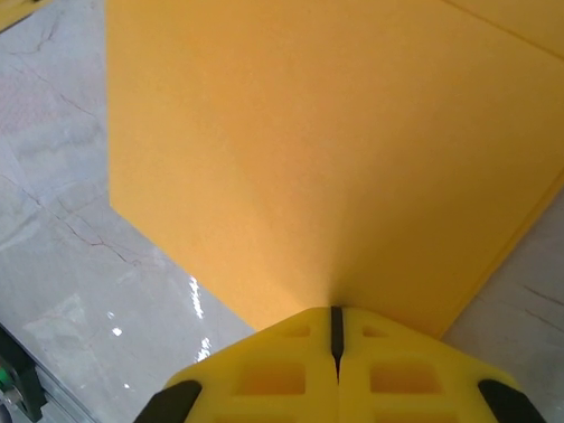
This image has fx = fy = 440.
Find the gripper displacement, left-right and up-down in the camera view, that aligns it with the sheet @ (349, 121). Measure in inches. Reply in plain English.
Answer: To point right at the sheet @ (349, 121), I need to shift 0 inches to the right and 2 inches up.
